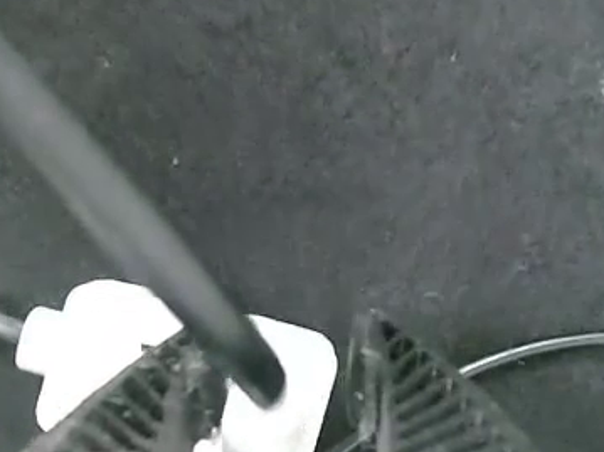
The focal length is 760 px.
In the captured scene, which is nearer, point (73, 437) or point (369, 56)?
point (73, 437)

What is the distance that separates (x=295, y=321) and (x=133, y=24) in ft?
0.22

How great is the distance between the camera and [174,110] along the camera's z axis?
0.15 m

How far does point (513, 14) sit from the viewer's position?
15.0 centimetres

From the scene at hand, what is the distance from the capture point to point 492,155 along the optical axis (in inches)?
5.86

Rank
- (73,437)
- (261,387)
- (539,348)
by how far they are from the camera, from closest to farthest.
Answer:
(73,437)
(261,387)
(539,348)

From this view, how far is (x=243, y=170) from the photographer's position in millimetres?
149

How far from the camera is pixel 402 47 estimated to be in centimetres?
15.0

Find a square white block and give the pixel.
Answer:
[293,442]

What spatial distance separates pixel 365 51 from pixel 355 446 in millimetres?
77

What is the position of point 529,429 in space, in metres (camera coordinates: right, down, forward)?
(0.044, 0.039, 0.147)

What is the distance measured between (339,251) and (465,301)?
26mm

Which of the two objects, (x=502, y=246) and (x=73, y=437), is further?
(x=502, y=246)

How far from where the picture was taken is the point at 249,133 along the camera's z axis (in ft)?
0.49

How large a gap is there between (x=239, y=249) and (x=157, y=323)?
21 millimetres

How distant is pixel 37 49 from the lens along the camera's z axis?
0.489 ft

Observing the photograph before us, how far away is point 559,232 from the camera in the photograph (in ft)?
0.49

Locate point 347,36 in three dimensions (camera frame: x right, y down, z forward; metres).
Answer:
(0.009, -0.037, 0.150)
